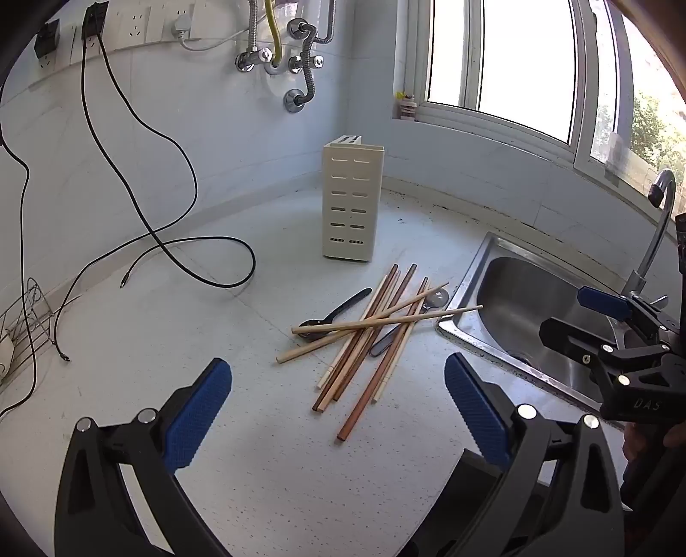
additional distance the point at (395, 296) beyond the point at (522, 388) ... 11.1 centimeters
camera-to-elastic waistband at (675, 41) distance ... no elastic waistband visible
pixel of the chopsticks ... (366, 341)
